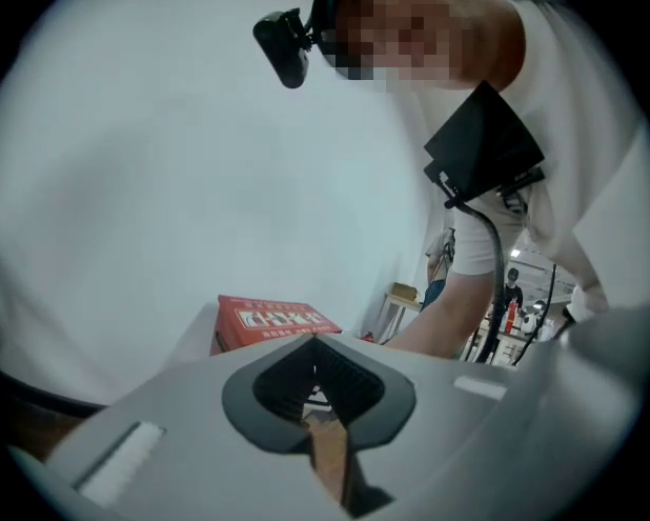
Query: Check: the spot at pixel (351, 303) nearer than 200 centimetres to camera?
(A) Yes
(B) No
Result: (A) Yes
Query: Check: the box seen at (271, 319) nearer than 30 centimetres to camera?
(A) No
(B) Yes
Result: (A) No
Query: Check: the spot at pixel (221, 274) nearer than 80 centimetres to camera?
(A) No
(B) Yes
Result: (B) Yes
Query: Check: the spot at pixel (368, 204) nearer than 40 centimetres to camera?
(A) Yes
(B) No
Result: (B) No
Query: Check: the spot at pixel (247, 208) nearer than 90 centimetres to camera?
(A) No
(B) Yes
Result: (B) Yes
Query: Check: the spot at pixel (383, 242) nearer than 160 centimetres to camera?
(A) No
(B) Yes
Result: (B) Yes
